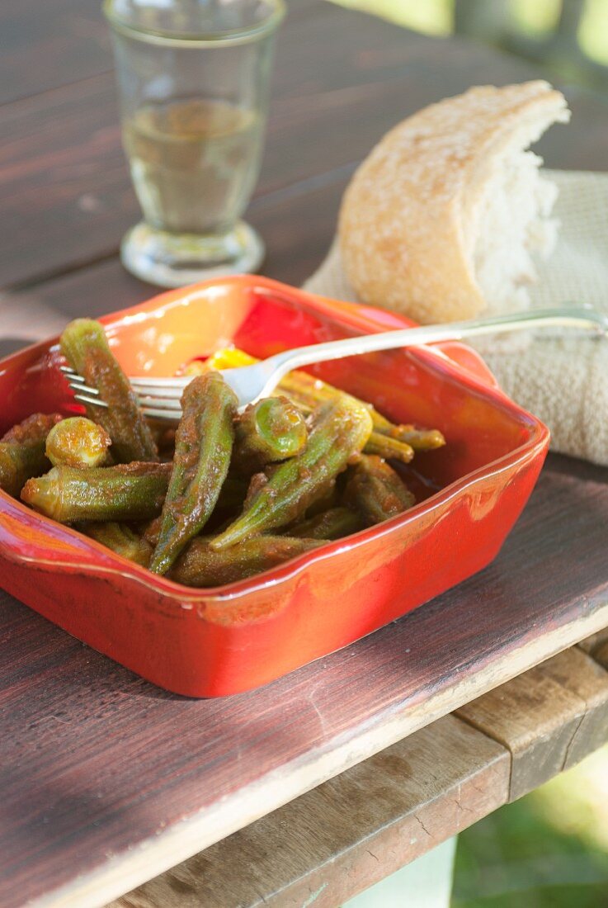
width (the crusty white bread at pixel (453, 206)): 4.2 in
depth of the glass stem base at pixel (190, 255): 31.6 in
depth of the crusty white bread at pixel (453, 206): 28.0 in
the glass stem base at pixel (190, 255) overall length: 2.4 in
